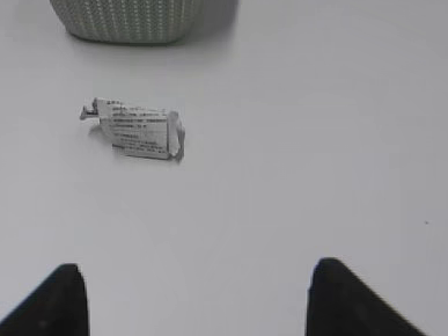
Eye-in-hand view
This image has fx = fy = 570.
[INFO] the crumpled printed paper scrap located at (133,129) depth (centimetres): 43
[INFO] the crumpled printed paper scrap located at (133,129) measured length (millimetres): 66
